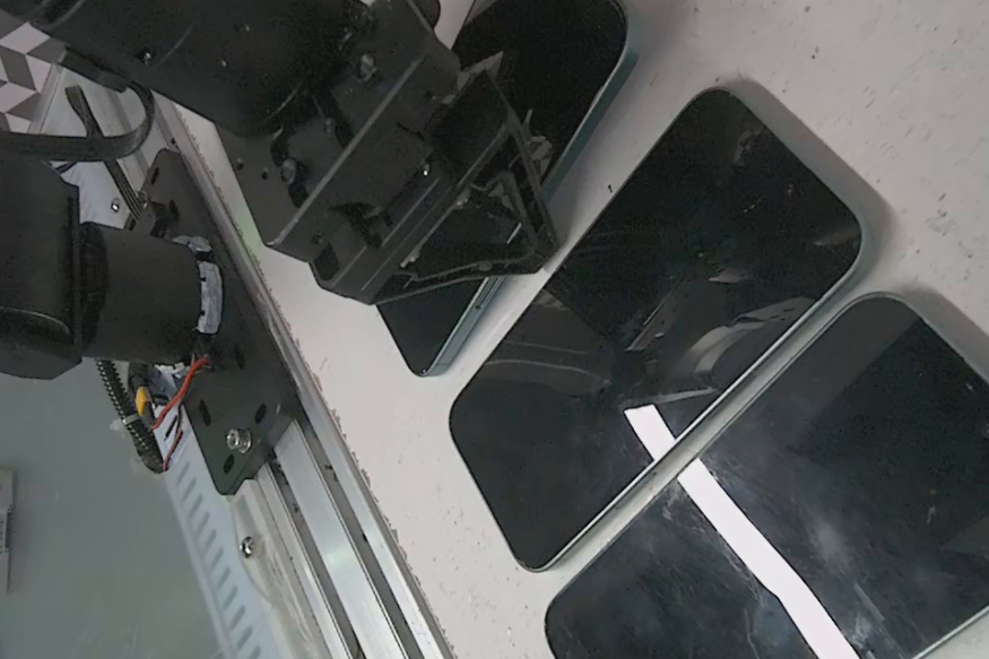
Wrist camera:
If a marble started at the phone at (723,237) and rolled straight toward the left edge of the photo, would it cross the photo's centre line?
Yes.
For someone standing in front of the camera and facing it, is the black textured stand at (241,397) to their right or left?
Right.
